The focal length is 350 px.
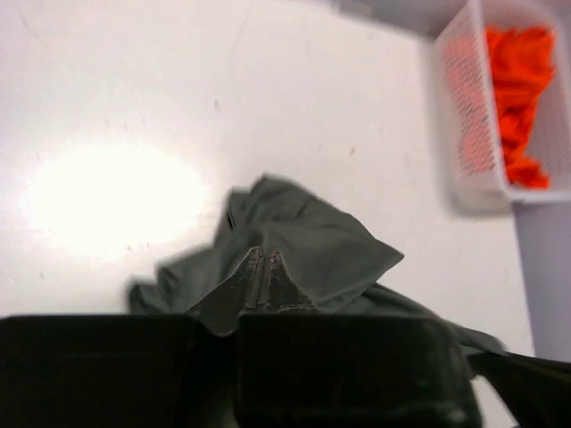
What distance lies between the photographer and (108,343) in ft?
0.108

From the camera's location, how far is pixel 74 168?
1.129 ft

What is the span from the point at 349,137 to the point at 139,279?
1.117 feet

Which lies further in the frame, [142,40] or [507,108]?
[507,108]

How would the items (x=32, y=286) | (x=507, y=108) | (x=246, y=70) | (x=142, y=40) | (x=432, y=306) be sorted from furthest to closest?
(x=507, y=108) > (x=432, y=306) > (x=246, y=70) > (x=142, y=40) > (x=32, y=286)

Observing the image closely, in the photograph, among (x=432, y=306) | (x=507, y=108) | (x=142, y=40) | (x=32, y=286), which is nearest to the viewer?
(x=32, y=286)

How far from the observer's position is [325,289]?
401mm

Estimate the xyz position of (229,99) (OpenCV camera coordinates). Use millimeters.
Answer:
(-60, -145, 431)

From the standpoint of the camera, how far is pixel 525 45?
587 millimetres

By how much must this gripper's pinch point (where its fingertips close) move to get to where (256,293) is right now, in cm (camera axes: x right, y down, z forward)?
(-0.1, 0.4, -5.5)

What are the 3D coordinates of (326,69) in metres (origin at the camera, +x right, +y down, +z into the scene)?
(0.069, -0.214, 0.506)

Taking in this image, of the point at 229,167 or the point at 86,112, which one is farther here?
the point at 229,167

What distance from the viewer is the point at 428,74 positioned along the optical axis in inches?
24.08

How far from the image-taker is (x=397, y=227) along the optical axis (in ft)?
1.755

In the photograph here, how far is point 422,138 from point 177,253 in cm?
44.1

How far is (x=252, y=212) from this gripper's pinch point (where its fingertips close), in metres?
0.267

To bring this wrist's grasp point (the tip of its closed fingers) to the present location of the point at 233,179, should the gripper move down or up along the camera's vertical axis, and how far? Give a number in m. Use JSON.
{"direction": "up", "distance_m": 0.062}

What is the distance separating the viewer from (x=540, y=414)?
268mm

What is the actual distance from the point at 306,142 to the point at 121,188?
242mm

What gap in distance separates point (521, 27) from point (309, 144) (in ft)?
1.565

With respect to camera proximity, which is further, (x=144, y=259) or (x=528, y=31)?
(x=528, y=31)

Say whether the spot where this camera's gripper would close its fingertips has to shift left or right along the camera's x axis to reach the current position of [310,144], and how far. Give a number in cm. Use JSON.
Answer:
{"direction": "right", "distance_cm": 4.8}

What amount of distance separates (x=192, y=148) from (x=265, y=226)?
0.123 metres

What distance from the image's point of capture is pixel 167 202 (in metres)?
0.382

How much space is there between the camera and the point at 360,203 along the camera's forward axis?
19.95 inches

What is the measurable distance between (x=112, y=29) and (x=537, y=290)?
0.833 m

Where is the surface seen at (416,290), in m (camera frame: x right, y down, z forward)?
(0.212, 0.112, 0.538)
